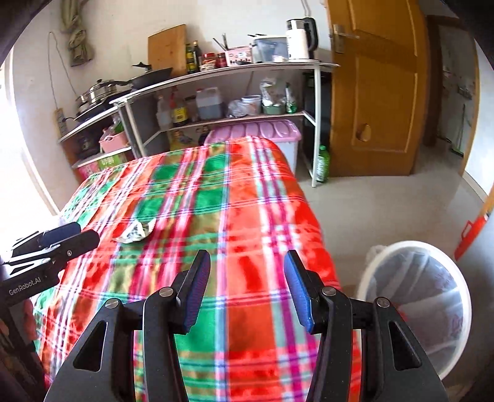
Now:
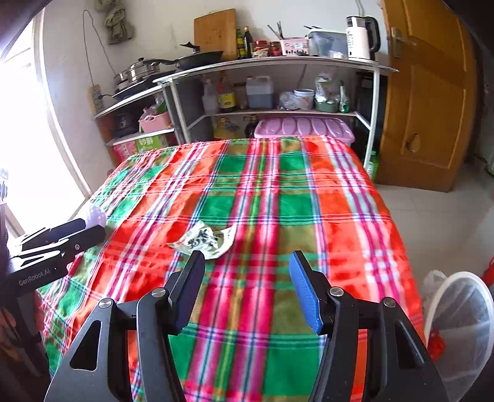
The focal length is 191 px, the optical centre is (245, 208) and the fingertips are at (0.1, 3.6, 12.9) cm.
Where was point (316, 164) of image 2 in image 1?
[235, 162]
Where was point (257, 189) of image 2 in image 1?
[181, 189]
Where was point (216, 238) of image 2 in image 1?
[144, 230]
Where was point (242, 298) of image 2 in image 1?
[159, 271]
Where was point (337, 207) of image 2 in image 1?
[245, 194]
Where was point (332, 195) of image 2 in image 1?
[243, 185]
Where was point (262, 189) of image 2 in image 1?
[185, 189]
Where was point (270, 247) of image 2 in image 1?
[183, 232]
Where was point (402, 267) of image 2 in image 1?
[306, 238]
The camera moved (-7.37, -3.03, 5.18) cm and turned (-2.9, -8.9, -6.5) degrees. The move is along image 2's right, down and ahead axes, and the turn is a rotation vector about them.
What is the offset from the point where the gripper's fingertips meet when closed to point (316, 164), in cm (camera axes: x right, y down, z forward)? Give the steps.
Match in image 1: (235, 162)
Lens distortion: too large to triangulate
Estimated depth ≈ 30.9 cm
Right of the camera ≈ 12.2 cm
Down from the camera ≈ -7.5 cm
Offset = (right, down, depth) - fingertips = (12.2, -7.5, 30.9) - (0.1, 3.6, 12.9) = (12.1, -11.1, 18.0) cm
Between the fingers? no
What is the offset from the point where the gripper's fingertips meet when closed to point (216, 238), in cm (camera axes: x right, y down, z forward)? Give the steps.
Match in image 1: (144, 230)
Lens distortion: too large to triangulate
Estimated depth ≈ 20.8 cm
Right of the camera ≈ -3.3 cm
Down from the camera ≈ 3.4 cm
Offset = (right, down, depth) - fingertips = (-3.3, 3.4, 20.8) - (0.1, 3.6, 12.9) = (-3.4, -0.2, 7.9) cm
Between the fingers? no
